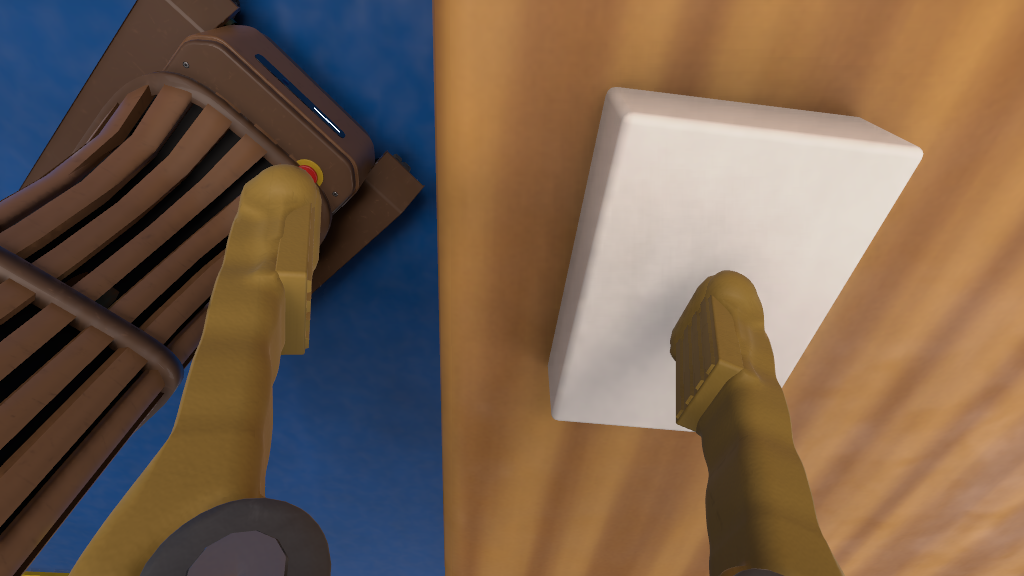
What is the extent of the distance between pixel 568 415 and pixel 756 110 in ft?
0.435

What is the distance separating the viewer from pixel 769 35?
156 millimetres

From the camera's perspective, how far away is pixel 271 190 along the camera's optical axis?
0.109 m

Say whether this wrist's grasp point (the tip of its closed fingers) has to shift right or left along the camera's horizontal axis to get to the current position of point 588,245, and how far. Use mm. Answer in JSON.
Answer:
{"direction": "right", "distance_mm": 26}

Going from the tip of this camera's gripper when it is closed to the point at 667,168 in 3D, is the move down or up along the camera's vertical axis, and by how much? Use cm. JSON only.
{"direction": "up", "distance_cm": 2.9}

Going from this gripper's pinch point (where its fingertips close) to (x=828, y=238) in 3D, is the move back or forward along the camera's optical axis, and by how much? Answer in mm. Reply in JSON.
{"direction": "forward", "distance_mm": 22}

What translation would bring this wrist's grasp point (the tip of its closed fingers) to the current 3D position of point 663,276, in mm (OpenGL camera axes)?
(51, -3, -31)

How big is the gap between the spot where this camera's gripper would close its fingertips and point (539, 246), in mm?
67

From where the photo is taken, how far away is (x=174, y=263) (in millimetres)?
598

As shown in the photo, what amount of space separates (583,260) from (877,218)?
92 mm

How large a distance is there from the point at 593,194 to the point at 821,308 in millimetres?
91

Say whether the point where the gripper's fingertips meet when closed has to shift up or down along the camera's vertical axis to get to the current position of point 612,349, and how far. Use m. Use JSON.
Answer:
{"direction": "down", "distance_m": 0.030}

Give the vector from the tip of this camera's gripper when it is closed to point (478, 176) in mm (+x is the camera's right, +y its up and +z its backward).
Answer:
(-13, 35, -48)

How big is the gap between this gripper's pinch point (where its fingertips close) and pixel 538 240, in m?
0.065

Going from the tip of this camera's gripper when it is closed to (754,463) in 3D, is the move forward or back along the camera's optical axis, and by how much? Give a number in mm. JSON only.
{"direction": "back", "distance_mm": 49}

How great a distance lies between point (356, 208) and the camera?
86.4 centimetres

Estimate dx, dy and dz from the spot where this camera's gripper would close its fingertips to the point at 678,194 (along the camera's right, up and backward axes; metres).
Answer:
(0.050, 0.022, -0.014)

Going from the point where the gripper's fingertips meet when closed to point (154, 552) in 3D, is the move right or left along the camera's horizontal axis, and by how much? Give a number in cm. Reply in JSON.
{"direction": "left", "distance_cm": 3.6}

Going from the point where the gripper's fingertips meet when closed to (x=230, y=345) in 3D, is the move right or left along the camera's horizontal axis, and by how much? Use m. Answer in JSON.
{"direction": "left", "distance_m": 0.044}

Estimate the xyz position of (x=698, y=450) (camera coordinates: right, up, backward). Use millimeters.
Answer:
(104, -91, -275)
